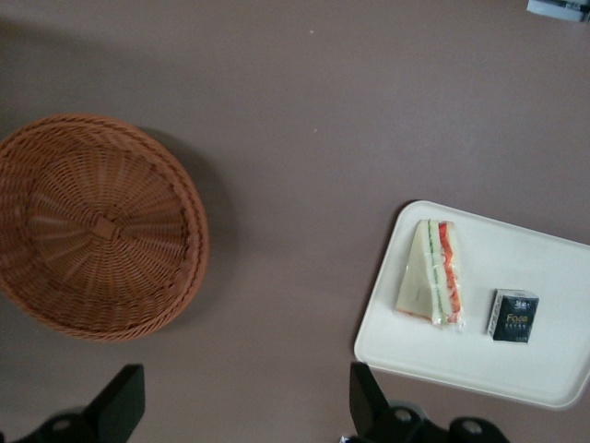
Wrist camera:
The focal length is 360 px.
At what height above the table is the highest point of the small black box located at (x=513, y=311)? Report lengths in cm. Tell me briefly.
It reaches 2.8 centimeters.
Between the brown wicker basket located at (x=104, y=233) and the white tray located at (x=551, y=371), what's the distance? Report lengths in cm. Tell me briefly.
About 70.5 centimeters apart.
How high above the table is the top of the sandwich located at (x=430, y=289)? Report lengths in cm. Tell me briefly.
Its top is 10.5 centimeters up.
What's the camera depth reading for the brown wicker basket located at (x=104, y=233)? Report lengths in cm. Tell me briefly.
48.2 centimeters or so.
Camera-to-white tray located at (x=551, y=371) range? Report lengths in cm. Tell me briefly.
Estimated at 56.3 centimeters.
